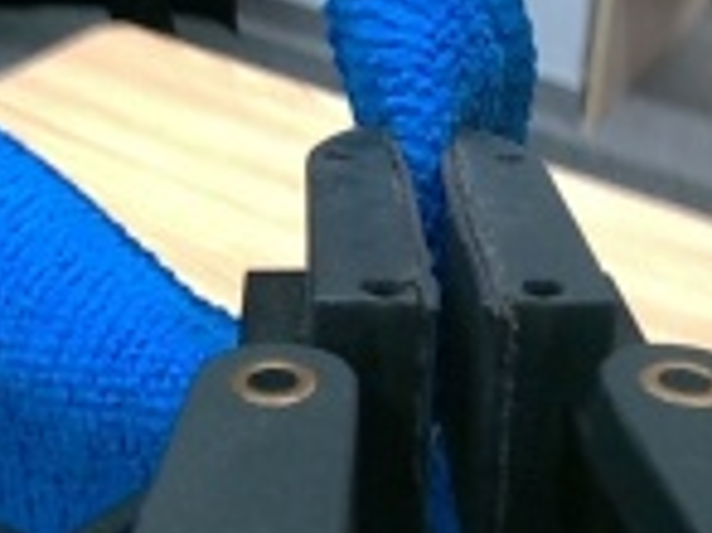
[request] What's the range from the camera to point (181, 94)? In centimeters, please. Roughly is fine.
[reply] 71 centimeters or so.
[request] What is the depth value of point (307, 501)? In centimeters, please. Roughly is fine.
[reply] It's about 6 centimeters away.
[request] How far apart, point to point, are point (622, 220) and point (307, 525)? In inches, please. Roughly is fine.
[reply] It's about 22 inches.
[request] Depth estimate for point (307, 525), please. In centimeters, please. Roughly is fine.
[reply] Close to 6 centimeters.
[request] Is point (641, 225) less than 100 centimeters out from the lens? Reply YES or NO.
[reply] YES.
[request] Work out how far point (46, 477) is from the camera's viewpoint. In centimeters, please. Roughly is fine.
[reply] Estimated at 11 centimeters.
